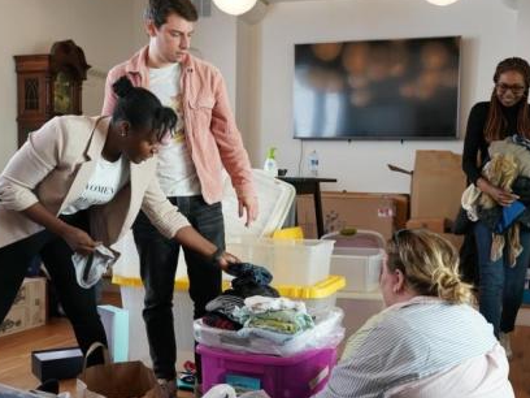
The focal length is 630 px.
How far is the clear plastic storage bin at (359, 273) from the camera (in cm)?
275.2
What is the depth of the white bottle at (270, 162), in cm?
417.6
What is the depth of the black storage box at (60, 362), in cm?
247.9
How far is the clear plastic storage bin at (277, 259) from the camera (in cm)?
232.2
